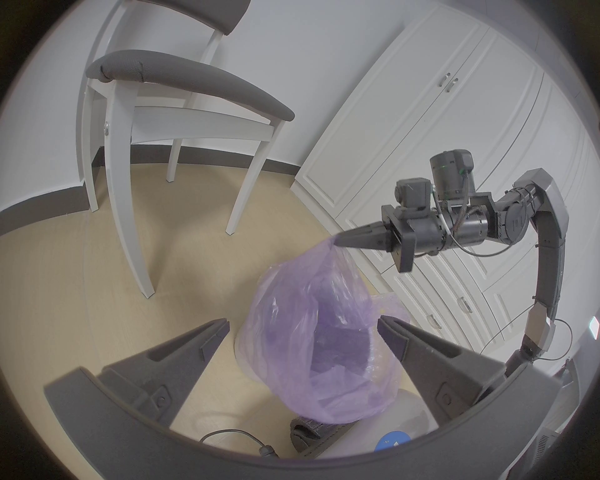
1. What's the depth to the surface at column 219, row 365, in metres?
0.287 m
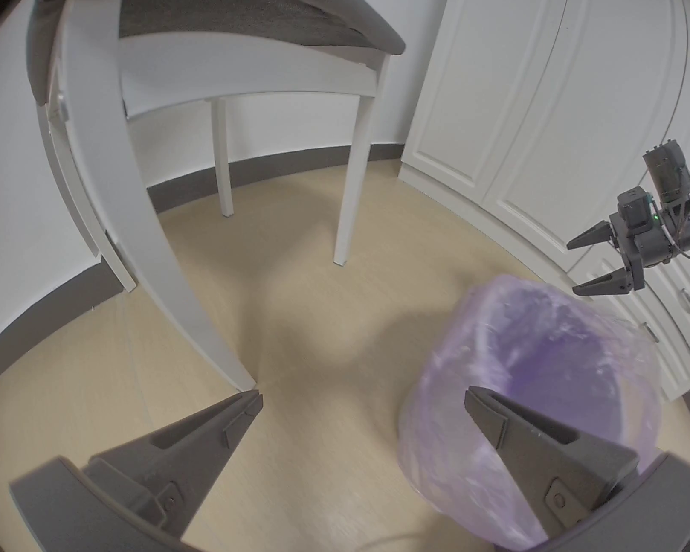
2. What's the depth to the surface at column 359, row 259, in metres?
0.548 m
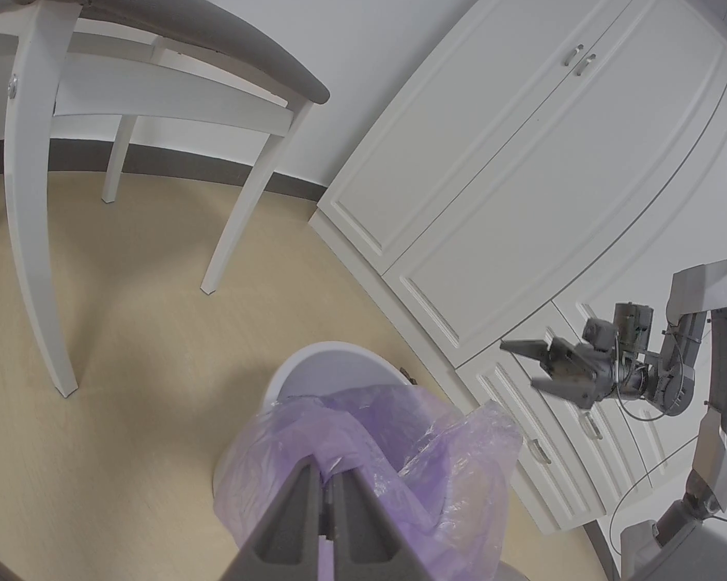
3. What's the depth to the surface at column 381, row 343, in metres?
0.826 m
